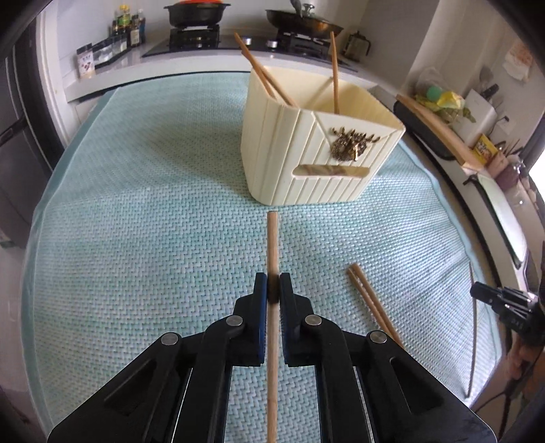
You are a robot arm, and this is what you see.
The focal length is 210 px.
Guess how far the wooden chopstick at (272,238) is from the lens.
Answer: 133mm.
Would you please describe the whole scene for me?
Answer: A black gripper is holding an upright wooden stick above a light blue woven surface, with a pair of wooden sticks lying nearby. A cream ribbed container with more sticks in it stands further back, and a stove with pans is visible behind it. At the right, part of another dark gripper and a thin stick can be seen, along with a counter holding assorted items.
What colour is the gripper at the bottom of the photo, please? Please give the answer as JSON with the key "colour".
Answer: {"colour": "black"}
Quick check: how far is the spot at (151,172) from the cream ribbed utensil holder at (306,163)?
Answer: 200mm.
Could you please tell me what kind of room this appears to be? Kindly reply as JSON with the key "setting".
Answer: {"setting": "kitchen"}
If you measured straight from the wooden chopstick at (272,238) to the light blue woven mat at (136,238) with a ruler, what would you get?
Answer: 160mm.
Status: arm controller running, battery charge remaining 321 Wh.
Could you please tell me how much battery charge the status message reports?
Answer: 321 Wh
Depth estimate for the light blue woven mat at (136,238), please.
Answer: 195mm.
